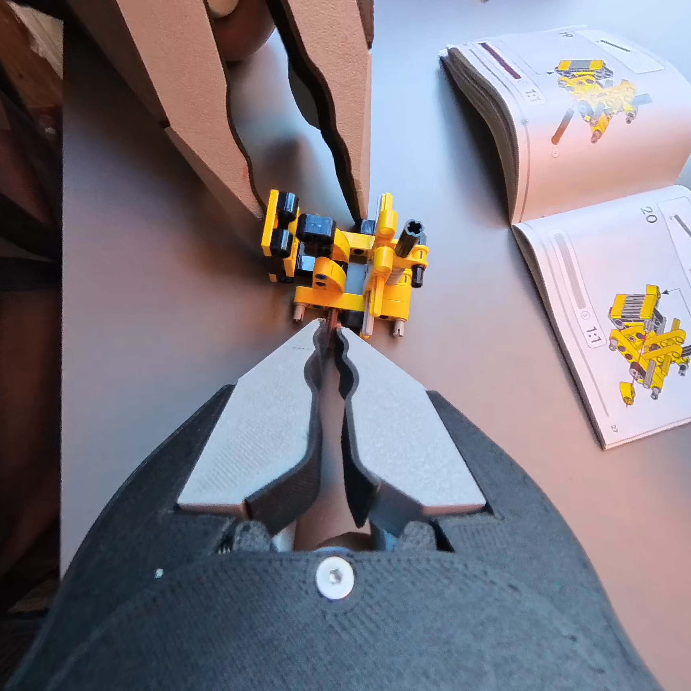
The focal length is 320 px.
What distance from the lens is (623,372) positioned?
0.532ft

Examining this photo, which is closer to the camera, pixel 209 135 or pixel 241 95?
pixel 209 135

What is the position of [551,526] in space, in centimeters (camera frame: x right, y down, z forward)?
(3.9, 3.5, 6.1)

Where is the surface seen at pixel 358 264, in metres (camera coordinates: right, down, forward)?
(0.006, -0.040, 0.160)

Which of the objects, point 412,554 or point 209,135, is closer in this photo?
point 412,554

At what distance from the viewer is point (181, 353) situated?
0.484 feet

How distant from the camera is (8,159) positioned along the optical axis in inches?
6.05

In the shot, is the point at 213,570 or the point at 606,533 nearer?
the point at 213,570

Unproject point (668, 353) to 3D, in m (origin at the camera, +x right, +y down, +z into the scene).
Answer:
(0.160, 0.005, 0.167)

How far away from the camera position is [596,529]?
146 mm

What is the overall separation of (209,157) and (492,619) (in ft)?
0.496

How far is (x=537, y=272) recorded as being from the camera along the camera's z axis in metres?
0.170

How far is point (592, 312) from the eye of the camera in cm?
16.7

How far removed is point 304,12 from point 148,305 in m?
0.130

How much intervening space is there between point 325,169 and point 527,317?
0.432ft

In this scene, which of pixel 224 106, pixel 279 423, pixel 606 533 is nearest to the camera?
pixel 279 423

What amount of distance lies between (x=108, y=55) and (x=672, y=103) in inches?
9.85

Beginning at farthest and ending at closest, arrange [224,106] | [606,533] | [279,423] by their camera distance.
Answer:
1. [606,533]
2. [224,106]
3. [279,423]

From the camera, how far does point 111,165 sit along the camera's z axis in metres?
0.166

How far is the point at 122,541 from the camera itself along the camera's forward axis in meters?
0.055

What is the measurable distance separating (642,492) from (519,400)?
0.068 meters

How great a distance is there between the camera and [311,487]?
0.249 ft

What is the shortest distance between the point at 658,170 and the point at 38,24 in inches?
43.66
